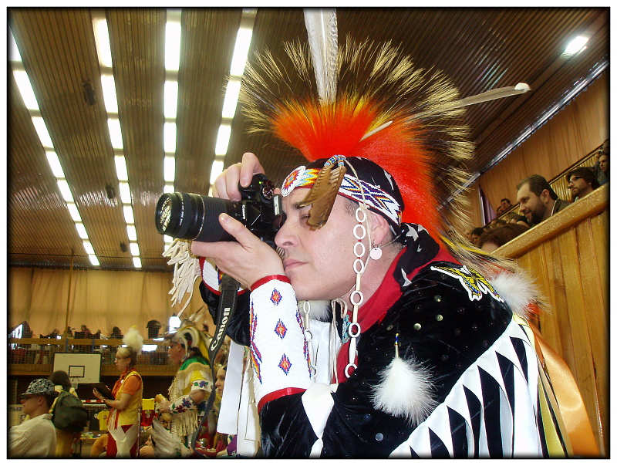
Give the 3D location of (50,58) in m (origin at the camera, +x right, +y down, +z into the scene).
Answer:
(-2.87, -1.94, 5.71)

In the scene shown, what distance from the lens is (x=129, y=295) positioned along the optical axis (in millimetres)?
13773

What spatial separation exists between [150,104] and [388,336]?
6.27 m

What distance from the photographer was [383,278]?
1171 mm

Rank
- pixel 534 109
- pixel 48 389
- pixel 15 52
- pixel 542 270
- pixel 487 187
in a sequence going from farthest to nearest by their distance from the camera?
pixel 487 187 > pixel 534 109 > pixel 15 52 > pixel 48 389 > pixel 542 270

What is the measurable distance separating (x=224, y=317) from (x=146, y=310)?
13.2 meters

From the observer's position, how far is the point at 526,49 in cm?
535

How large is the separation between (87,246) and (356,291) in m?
12.3

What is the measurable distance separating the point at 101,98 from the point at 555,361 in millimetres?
6437

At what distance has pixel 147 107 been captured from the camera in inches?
260

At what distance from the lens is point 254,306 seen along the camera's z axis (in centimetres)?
102

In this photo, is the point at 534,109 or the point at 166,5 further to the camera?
the point at 534,109

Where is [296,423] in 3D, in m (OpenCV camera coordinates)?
(-0.02, 0.32, 0.87)

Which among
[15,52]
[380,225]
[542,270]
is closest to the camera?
[380,225]

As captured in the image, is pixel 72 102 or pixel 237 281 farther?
pixel 72 102

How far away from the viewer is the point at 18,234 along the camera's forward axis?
1108 cm

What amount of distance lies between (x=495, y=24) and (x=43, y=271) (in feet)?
43.0

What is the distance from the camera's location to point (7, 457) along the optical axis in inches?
39.3

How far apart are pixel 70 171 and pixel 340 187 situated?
8133 mm

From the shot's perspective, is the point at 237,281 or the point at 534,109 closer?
the point at 237,281

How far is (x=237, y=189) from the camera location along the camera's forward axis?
51.3 inches

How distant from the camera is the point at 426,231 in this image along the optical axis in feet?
3.99

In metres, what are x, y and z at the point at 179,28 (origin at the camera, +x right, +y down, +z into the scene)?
(-1.29, -2.05, 5.14)
